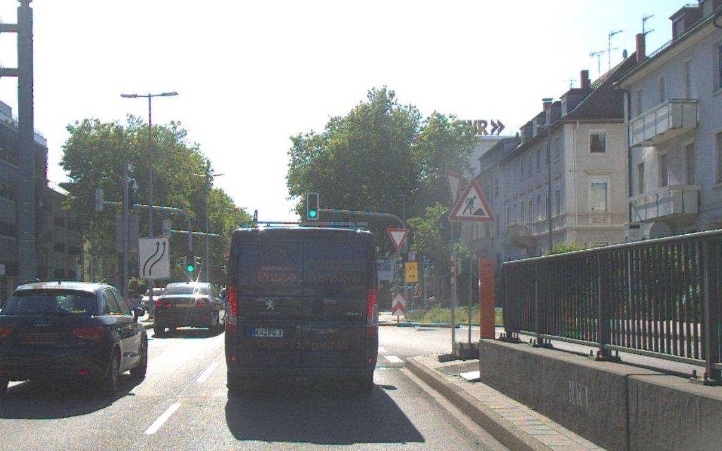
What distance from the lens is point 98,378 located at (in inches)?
451

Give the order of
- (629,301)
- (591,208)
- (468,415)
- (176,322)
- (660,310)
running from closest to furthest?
(660,310) → (629,301) → (468,415) → (176,322) → (591,208)

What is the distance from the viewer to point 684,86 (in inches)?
1714

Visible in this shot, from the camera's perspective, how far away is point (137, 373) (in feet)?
46.4

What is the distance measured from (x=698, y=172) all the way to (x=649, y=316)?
35.7 meters

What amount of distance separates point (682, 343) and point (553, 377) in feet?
8.19

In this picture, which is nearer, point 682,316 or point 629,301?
point 682,316

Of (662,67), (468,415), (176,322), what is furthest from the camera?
(662,67)

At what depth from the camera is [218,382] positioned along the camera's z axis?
14.1 metres

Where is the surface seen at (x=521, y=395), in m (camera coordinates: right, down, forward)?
(1.85, 1.87, 11.14)

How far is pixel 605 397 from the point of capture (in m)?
8.08

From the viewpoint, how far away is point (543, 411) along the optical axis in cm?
1017

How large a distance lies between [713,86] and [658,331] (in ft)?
115

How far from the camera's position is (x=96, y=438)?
9069 millimetres

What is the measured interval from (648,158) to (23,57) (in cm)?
3451

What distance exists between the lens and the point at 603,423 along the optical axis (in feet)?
27.0

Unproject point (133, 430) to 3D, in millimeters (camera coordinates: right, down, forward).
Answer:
(-2330, 1999, 9713)

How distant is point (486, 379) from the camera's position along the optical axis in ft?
43.2

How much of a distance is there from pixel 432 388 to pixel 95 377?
16.0 ft

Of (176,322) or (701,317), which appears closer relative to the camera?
(701,317)

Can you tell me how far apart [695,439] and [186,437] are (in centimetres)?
489

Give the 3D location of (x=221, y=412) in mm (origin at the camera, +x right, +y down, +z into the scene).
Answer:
(-1616, 2060, 11029)

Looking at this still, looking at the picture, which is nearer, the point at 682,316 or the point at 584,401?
the point at 682,316
